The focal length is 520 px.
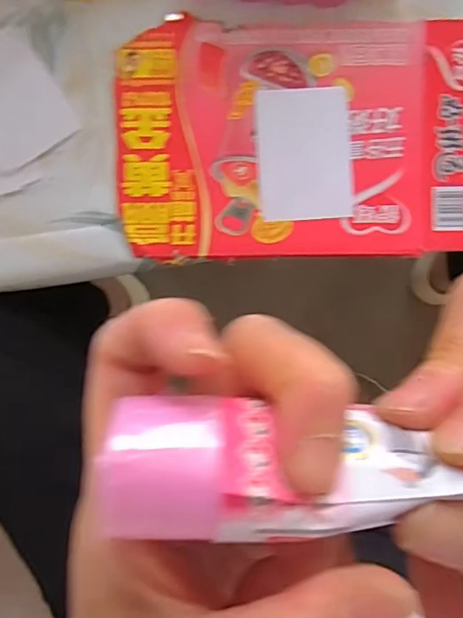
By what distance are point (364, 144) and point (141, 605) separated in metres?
0.40

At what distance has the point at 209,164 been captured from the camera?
1.496 feet

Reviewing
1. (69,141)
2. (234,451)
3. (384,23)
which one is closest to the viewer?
(234,451)

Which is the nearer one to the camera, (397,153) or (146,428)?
(146,428)

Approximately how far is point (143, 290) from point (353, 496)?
2.628 ft

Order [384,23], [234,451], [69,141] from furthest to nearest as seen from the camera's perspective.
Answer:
[69,141], [384,23], [234,451]

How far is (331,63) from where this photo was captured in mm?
439

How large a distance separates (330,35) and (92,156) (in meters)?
0.24

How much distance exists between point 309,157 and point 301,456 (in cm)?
37.6

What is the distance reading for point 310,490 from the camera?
11.3 cm

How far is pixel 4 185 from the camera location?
18.88 inches

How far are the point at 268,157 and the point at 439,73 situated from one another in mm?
164

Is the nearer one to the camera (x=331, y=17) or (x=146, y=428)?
(x=146, y=428)

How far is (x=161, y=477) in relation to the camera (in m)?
0.11

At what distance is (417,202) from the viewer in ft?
1.45

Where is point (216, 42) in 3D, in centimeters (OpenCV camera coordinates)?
(-1.2, -23.1, 44.6)

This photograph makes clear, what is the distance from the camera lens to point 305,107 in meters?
0.44

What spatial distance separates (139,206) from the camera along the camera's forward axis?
0.47m

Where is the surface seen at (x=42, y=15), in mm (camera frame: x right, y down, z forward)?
(-164, -257, 465)

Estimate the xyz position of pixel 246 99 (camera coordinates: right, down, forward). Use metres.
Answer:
(0.014, -0.182, 0.446)

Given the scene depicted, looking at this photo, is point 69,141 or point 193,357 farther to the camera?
point 69,141

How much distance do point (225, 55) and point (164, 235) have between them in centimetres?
16.4

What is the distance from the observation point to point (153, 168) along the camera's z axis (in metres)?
0.46
